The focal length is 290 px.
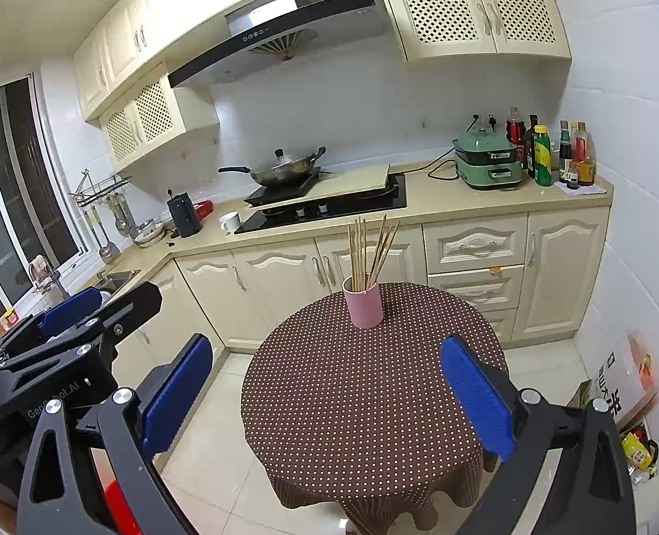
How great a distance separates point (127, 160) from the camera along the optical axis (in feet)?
4.596

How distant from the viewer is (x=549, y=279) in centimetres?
92.9

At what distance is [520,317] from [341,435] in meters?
1.037

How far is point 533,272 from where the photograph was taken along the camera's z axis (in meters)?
0.933

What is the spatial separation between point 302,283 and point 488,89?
1.308 m

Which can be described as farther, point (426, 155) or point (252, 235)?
point (426, 155)

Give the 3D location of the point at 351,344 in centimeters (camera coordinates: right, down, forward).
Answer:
(5.1, 17.6, 64.1)

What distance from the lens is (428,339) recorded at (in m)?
0.590

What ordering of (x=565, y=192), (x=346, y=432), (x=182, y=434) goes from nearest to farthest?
1. (x=346, y=432)
2. (x=565, y=192)
3. (x=182, y=434)

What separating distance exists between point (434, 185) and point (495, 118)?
54.7 cm

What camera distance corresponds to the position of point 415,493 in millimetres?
336

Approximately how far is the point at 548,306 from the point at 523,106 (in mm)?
974

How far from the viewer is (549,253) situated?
869 millimetres

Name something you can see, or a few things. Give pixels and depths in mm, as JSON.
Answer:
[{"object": "floor", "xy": [551, 359], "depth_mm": 1036}]

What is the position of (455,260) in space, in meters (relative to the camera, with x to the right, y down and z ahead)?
(0.470, -0.025, 0.998)

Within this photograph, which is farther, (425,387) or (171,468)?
(171,468)

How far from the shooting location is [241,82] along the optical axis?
1304mm

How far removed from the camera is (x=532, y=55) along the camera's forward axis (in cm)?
67.6
